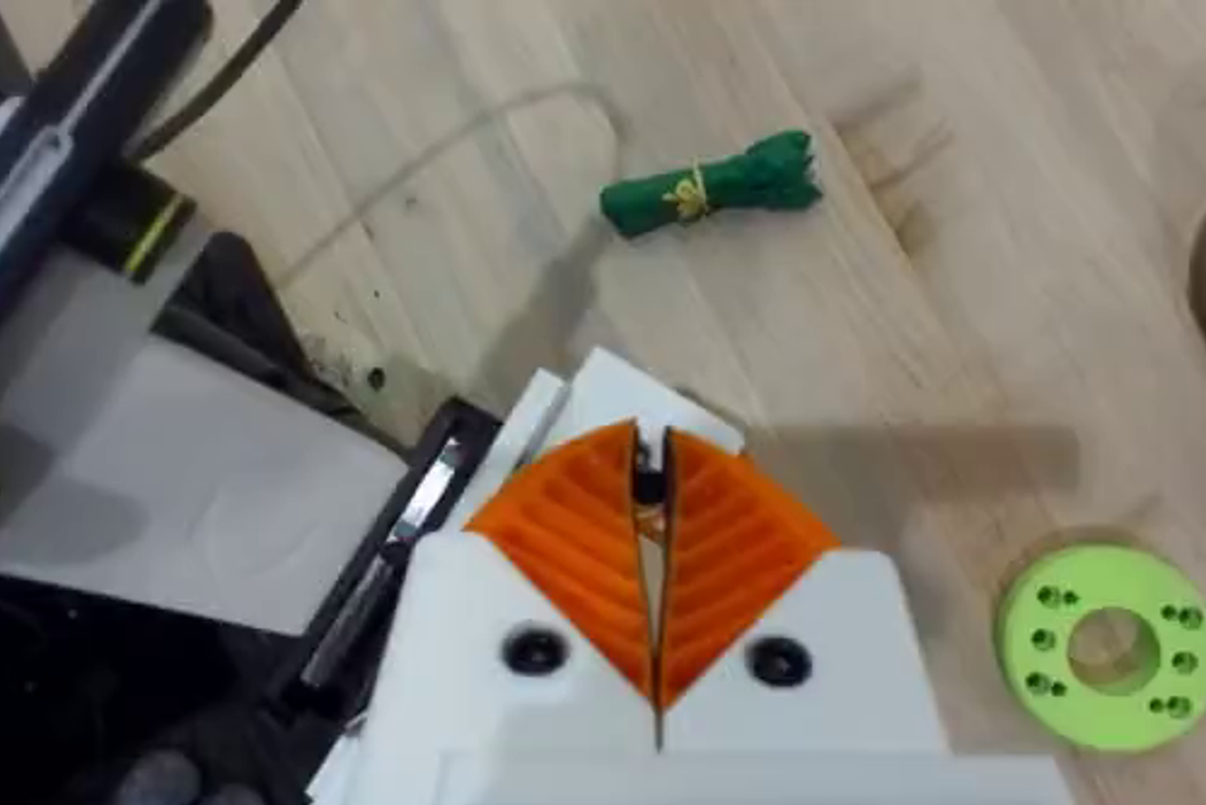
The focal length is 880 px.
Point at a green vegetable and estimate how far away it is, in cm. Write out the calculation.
Location: (706, 187)
Edges: (600, 208), (813, 166)
Apparent span = sqrt((813 - 600)^2 + (208 - 166)^2) = 217 px
Actual span ≈ 10.1 cm
Distance = focal length * actual span / apparent span = 880 * 10.1 / 217 = 41.0 cm
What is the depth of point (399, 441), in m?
0.456
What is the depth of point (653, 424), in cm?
25.5
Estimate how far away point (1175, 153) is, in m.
0.400
